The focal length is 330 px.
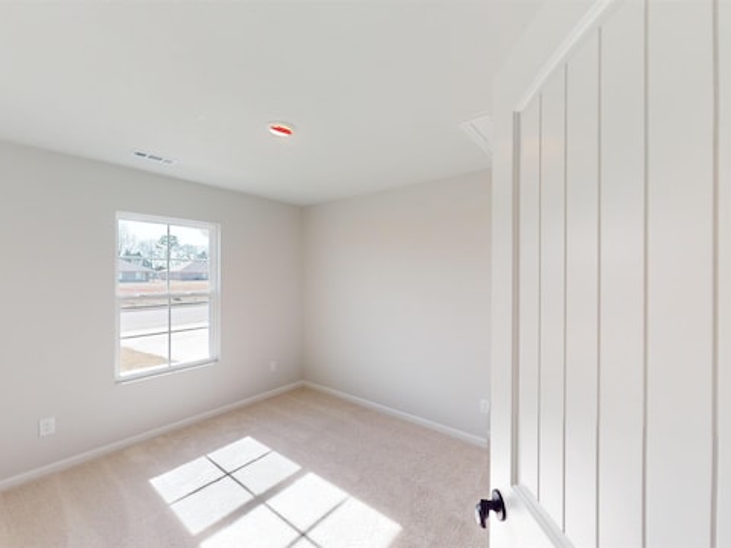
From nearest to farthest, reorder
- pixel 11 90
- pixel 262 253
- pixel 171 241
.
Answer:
pixel 11 90 < pixel 171 241 < pixel 262 253

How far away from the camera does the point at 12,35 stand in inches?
50.2

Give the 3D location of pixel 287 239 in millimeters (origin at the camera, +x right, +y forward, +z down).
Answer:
(-910, 3928, -406)

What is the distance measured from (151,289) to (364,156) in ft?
7.18

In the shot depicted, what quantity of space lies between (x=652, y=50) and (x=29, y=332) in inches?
130

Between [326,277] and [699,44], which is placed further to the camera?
[326,277]

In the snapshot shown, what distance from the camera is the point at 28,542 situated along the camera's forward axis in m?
1.77

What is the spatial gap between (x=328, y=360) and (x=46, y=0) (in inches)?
133

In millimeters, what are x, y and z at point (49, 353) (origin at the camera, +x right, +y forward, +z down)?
(-2189, 2389, 554)

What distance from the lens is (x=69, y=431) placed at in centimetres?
244

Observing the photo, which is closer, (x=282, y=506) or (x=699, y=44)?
(x=699, y=44)

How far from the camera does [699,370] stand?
33cm

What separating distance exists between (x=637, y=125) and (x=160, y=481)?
9.63 ft

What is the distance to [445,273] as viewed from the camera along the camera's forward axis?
9.61 ft

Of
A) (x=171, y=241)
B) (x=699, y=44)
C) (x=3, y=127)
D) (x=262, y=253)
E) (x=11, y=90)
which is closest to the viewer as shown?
(x=699, y=44)

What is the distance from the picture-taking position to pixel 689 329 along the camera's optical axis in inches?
13.3

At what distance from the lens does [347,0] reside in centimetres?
108

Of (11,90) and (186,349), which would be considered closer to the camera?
(11,90)

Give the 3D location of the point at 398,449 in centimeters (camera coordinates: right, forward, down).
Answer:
(27, 262, 139)

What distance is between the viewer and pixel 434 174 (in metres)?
2.82

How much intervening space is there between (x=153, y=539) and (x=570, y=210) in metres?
2.42

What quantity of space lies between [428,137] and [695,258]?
196cm

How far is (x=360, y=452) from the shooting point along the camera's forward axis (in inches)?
101
